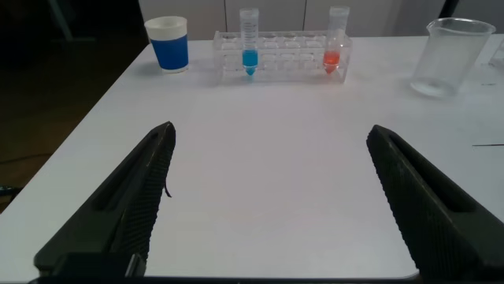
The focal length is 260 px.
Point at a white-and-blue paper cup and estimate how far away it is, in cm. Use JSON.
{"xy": [167, 28], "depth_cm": 45.1}
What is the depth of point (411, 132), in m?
0.36
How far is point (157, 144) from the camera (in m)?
0.10
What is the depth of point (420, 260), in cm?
8.1
